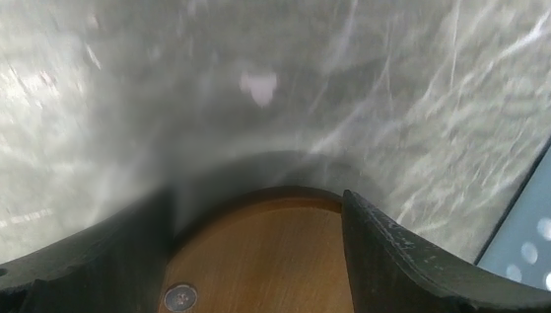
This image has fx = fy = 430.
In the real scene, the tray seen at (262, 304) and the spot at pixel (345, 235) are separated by 5 centimetres, point to point.
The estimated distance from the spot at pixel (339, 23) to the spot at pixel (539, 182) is 12 centimetres.
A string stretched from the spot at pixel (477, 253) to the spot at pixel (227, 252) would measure 14 centimetres.
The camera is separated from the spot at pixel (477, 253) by 22 centimetres.
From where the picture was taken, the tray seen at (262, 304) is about 17 centimetres away.
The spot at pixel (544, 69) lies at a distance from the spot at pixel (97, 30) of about 15 centimetres.
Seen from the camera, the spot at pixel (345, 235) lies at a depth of 14 centimetres.
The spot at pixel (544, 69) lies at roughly 15 centimetres from the camera.
